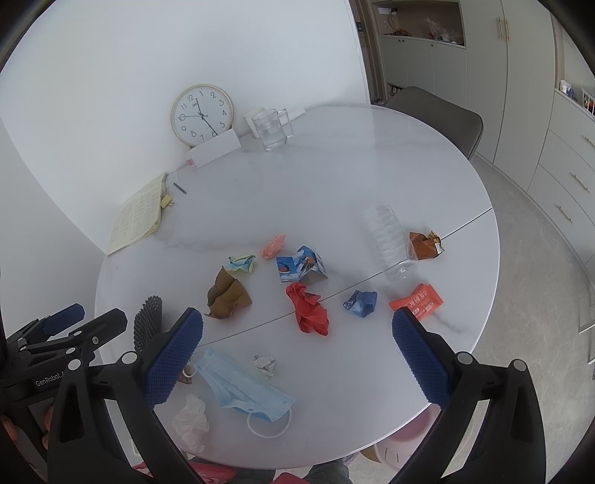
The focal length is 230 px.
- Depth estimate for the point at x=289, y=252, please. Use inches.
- 17.1 in.
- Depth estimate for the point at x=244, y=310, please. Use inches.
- 15.2 in.
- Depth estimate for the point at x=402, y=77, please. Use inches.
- 73.3 in.
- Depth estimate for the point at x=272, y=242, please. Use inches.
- 17.5 in.
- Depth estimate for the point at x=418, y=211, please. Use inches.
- 16.1 in.
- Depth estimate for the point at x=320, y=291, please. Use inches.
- 14.6 in.
